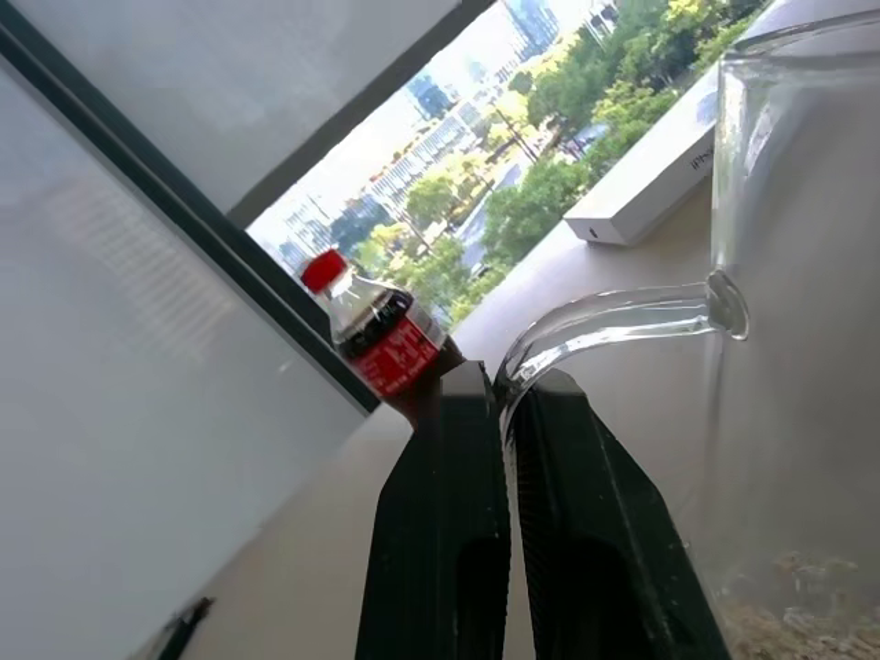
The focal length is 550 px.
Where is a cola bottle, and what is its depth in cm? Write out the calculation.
Location: (395, 344)
Opposite edges: (346, 359), (412, 297)
Apparent size = √((412 − 346)² + (359 − 297)²) = 91 px
True size ≈ 5.3 cm
Distance = focal length × true size ÷ apparent size = 550 × 5.3 ÷ 91 = 32.0 cm
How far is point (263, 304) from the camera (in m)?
0.74
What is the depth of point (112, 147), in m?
0.70
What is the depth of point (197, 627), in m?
0.43
